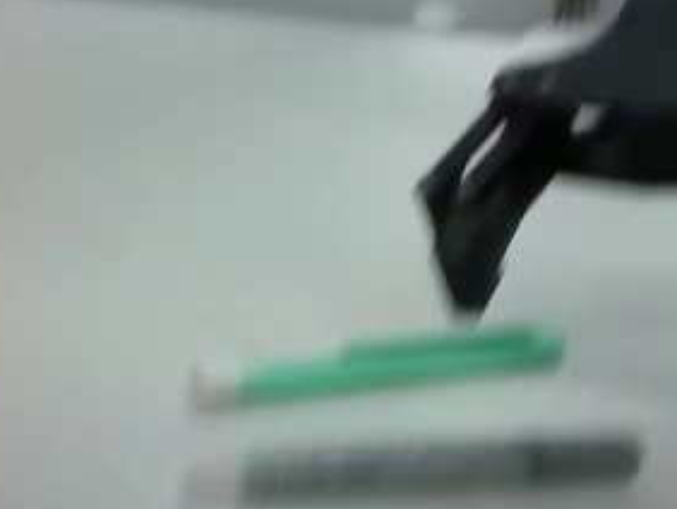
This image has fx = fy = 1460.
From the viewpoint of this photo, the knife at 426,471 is 412 mm away.
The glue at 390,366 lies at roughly 459 mm from the camera.
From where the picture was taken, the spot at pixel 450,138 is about 659 mm away.
